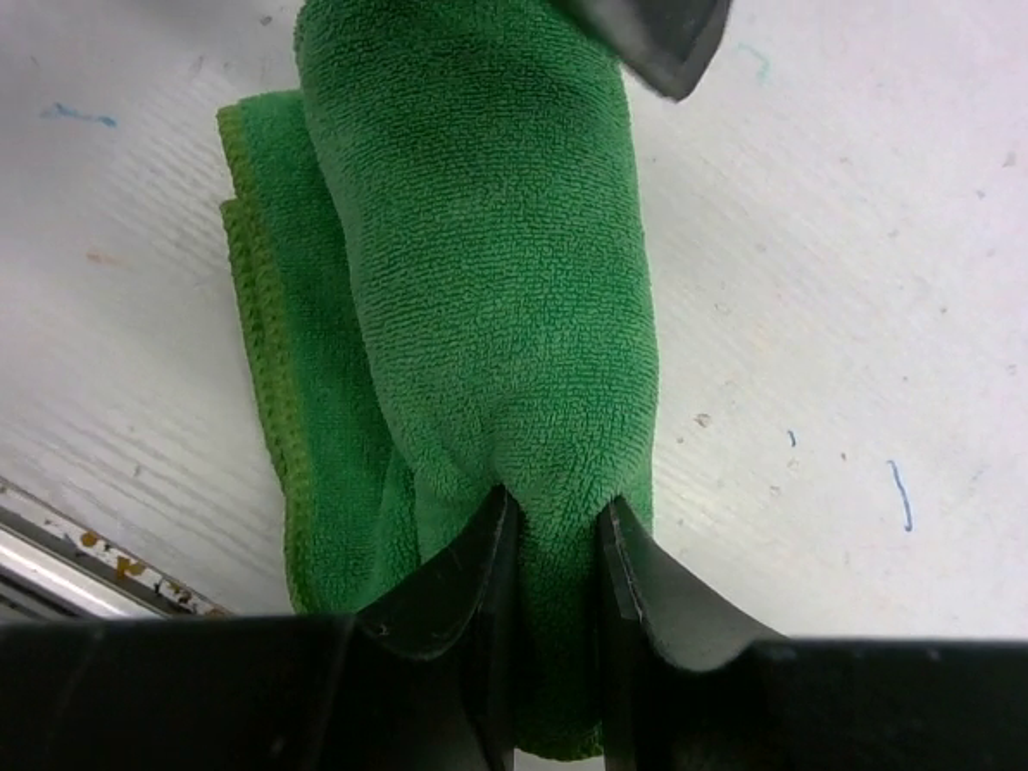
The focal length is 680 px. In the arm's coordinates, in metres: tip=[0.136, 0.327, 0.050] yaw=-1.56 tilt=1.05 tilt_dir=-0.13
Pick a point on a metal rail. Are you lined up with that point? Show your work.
Metal rail: pixel (59, 575)
Where the gripper would land if lowered straight down: (559, 506)
Offset right in the image ≈ -0.112 m
Offset up in the image ≈ -0.017 m
Image right, in the arm's axes = (cos(yaw), sin(yaw)) = (cos(-1.56), sin(-1.56)) = (0.011, -1.000)
Image up, in the arm's axes = (-sin(yaw), cos(yaw)) = (1.000, 0.011)
Move = offset right × image right + offset up × image up = -0.112 × (0.011, -1.000) + (-0.017) × (1.000, 0.011) = (-0.018, 0.112) m
New position = tip + move = (0.136, 0.327) + (-0.018, 0.112) = (0.118, 0.439) m
Distance to move = √((-0.018)² + 0.112²) = 0.113 m
Lined up (within 0.02 m)? 0.113 ≥ 0.02, so no
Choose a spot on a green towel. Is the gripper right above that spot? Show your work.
Green towel: pixel (485, 259)
Where the gripper would land if lowered straight down: (559, 506)
Offset right in the image ≈ -0.019 m
Offset up in the image ≈ 0.047 m
Image right, in the arm's axes = (cos(yaw), sin(yaw)) = (cos(-1.56), sin(-1.56)) = (0.011, -1.000)
Image up, in the arm's axes = (-sin(yaw), cos(yaw)) = (1.000, 0.011)
Move = offset right × image right + offset up × image up = -0.019 × (0.011, -1.000) + 0.047 × (1.000, 0.011) = (0.047, 0.020) m
New position = tip + move = (0.136, 0.327) + (0.047, 0.020) = (0.183, 0.347) m
Distance to move = √(0.047² + 0.020²) = 0.051 m
Lined up (within 0.02 m)? 0.051 ≥ 0.02, so no
